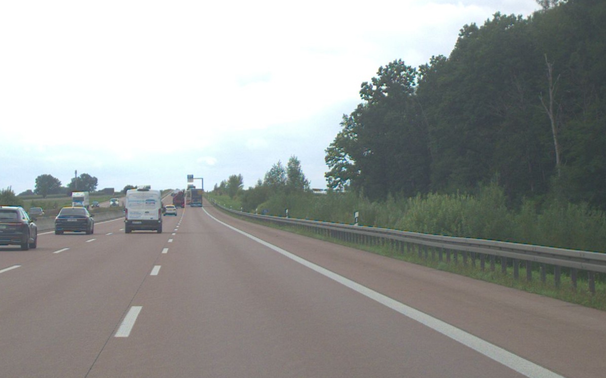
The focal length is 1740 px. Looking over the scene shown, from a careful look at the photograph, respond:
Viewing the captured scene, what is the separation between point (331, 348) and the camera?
1829 cm

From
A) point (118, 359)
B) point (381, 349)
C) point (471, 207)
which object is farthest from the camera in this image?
point (471, 207)

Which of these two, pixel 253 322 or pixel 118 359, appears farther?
pixel 253 322

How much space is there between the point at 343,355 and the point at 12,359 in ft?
10.9

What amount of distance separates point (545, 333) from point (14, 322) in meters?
6.70

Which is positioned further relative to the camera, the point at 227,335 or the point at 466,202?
the point at 466,202

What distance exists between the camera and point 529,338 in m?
19.8

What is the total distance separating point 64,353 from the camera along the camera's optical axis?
17560mm

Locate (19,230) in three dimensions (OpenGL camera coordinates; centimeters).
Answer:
(-904, -132, -5528)

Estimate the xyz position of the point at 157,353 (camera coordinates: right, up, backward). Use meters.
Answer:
(-1.47, -1.66, -17.55)

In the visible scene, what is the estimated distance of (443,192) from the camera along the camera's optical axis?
76042 mm

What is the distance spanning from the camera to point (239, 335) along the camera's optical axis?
20152mm

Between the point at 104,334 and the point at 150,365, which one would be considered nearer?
the point at 150,365

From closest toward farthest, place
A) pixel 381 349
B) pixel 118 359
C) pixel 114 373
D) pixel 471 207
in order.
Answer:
pixel 114 373 < pixel 118 359 < pixel 381 349 < pixel 471 207

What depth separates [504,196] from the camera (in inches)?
2852

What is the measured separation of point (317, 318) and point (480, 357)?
6.09 metres

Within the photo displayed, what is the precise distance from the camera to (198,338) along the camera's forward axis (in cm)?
1950

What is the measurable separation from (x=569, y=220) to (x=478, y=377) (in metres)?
57.6

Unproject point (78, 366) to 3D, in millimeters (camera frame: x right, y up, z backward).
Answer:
(-2092, -1649, -16173)

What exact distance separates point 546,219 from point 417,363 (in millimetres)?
55029

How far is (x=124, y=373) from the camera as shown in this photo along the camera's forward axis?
1557 cm

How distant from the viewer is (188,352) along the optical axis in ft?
58.6

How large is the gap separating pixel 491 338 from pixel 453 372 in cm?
369
